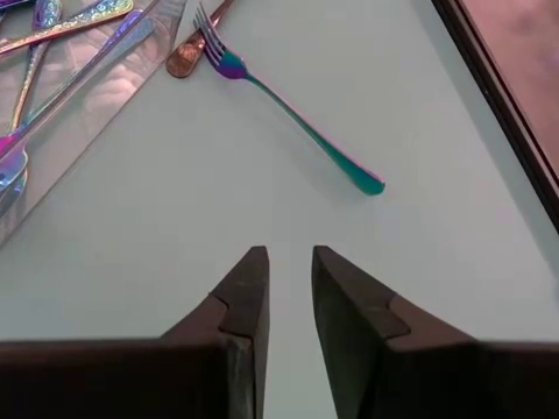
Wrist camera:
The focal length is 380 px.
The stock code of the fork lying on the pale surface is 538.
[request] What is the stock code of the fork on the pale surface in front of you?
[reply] 538
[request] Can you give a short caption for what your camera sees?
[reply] A robot gripper hovers over a pale surface with a rainbow-coloured fork and other shiny cutlery nearby.
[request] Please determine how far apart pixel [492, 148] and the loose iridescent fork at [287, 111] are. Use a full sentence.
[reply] The segment joining pixel [492, 148] and the loose iridescent fork at [287, 111] has a length of 8.2 in.
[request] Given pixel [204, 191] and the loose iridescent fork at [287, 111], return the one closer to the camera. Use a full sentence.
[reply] In the depth comparison of pixel [204, 191] and the loose iridescent fork at [287, 111], the closer one is pixel [204, 191].
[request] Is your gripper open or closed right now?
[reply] Your gripper is open, with a gap between its two dark fingers.
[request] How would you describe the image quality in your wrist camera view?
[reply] Slightly soft, with even lighting
